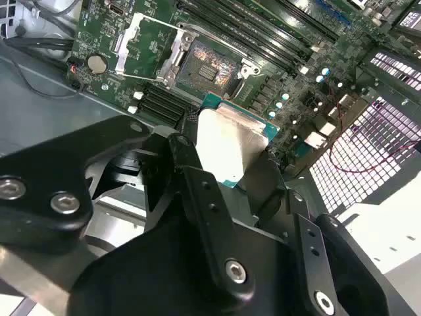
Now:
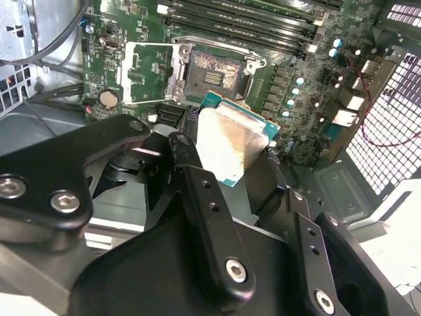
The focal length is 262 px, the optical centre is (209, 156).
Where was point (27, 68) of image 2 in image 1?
[14, 6]
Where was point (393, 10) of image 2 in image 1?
[376, 56]
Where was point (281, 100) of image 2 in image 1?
[264, 110]
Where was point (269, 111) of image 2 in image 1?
hidden
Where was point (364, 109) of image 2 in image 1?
[333, 136]
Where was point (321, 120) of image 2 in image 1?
[295, 137]
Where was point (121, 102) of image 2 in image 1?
[109, 71]
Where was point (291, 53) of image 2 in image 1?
[283, 69]
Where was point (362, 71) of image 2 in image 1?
[340, 102]
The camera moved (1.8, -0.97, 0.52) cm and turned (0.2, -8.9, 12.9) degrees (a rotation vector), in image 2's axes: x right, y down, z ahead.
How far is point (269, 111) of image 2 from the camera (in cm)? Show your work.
Same point in image 1: hidden, so can't triangulate
Depth by eye ≈ 31.0 cm
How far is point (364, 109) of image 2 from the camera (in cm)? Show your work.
Same point in image 1: (333, 136)
Lens distortion: small
Corrected for the turn = (333, 136) rotated by (-0.2, 8.9, -12.9) degrees = (378, 101)
Shift in x = 378 − 364 = 14 px
Pixels from centre = 378 − 209 = 169 px
Depth = (focal length × move right − pixels from centre × move ahead) ÷ shift = (262 × 1.8 − 169 × 0.52) ÷ 14 = (471.6 − 87.88) ÷ 14 = 383.72 ÷ 14 = 27.4 cm
